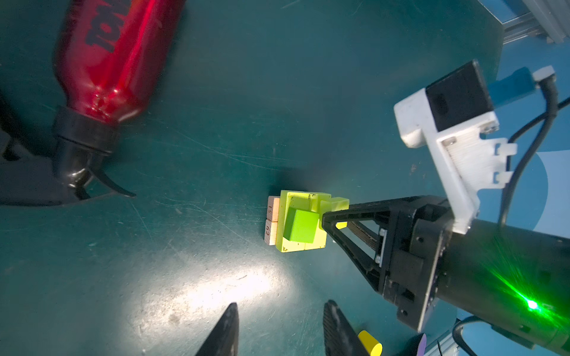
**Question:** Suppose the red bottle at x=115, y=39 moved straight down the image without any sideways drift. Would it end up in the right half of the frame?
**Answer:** no

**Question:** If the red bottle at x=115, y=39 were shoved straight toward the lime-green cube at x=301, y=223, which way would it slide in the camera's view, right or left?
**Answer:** right

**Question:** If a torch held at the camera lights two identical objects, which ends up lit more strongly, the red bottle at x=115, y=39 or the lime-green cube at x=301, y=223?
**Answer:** the red bottle

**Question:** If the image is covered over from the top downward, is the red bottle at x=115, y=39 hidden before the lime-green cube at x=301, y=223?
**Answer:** yes

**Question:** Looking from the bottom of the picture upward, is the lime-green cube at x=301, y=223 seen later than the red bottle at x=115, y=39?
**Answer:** no

